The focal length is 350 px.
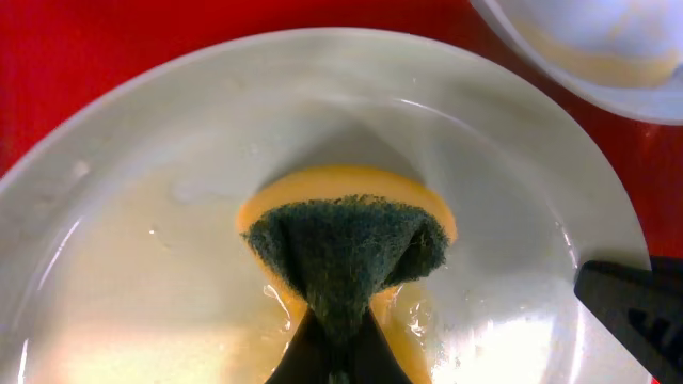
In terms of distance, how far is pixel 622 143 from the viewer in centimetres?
12.0

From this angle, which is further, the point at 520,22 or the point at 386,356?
the point at 520,22

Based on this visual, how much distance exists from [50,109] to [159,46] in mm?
31

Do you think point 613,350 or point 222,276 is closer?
point 222,276

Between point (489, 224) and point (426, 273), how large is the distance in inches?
1.01

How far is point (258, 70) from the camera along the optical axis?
85mm

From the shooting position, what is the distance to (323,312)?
0.080m

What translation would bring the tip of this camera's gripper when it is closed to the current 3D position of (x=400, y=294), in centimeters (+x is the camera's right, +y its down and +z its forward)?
(1.9, -0.1, 1.5)

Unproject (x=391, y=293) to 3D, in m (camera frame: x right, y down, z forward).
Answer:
(0.015, 0.032, 0.109)

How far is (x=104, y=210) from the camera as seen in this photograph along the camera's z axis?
89 millimetres

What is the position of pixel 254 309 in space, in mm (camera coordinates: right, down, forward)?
(-25, 34, 100)

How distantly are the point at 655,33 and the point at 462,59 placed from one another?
0.080m

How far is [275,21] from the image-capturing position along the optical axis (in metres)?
0.092

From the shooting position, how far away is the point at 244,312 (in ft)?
0.327

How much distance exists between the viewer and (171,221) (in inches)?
3.65

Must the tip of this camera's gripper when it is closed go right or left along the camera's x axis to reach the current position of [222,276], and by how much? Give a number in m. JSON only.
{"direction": "left", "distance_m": 0.033}

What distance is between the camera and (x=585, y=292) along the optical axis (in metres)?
0.113

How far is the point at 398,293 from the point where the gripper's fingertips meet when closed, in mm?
24

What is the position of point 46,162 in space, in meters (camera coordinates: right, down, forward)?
(-0.068, -0.007, 0.079)

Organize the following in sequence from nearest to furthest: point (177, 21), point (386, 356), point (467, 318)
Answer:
point (386, 356), point (177, 21), point (467, 318)

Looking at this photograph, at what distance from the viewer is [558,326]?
12.0 cm

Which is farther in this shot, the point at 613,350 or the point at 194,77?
the point at 613,350

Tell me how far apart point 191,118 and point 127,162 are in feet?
0.064

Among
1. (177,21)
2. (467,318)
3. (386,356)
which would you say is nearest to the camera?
(386,356)

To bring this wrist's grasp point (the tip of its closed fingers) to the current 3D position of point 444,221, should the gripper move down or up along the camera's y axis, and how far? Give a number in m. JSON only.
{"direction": "up", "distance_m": 0.025}

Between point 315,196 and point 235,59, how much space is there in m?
0.038

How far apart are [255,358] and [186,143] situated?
0.065 meters
